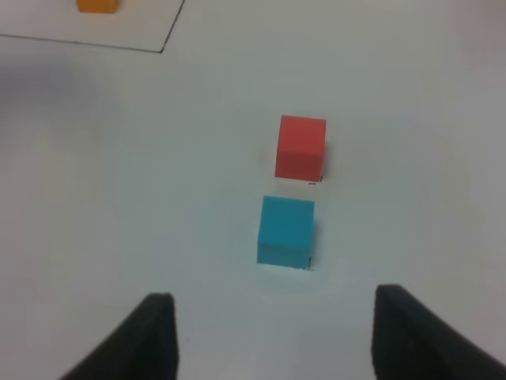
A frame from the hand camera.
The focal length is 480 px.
Query: Find the depth of the red block located at (301, 142). Answer in millimeters.
Result: approximately 413 mm
Query: How far must the arm move sideways so the gripper is aligned with the red block located at (301, 142)? Answer in millimeters.
Result: right by 47 mm
Query: Estimate the camera's range to the blue block located at (285, 235). Answer in millimeters.
Result: approximately 367 mm
Query: How far apart sideways are the gripper tips and the blue block located at (285, 235), and in what direction? Answer in millimeters.
Result: right by 28 mm
